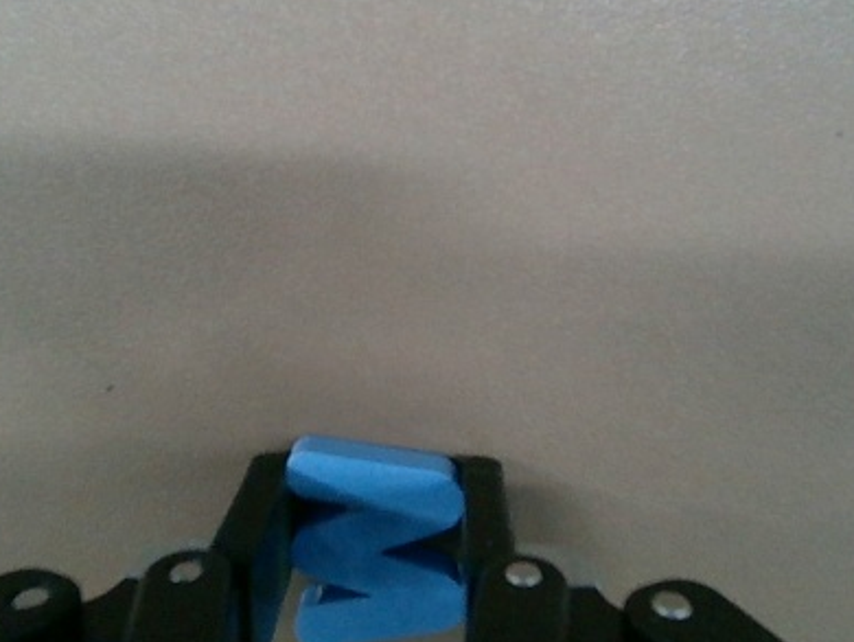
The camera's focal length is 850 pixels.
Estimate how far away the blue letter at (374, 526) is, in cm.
15.3
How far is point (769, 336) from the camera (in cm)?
15.2
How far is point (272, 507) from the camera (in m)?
0.141
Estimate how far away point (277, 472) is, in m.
0.154
